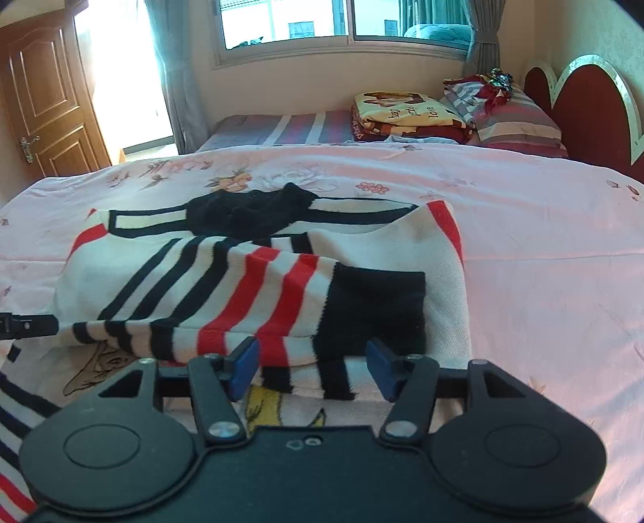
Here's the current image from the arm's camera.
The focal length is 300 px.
Input: Work out how far pixel [78, 250] is from the camera's viewpoint.
Output: 25.9 centimeters
Input: Give a pixel on the pink bedspread, and its distance along the optical axis in centimeters.
Output: [543, 250], 24.9 centimeters
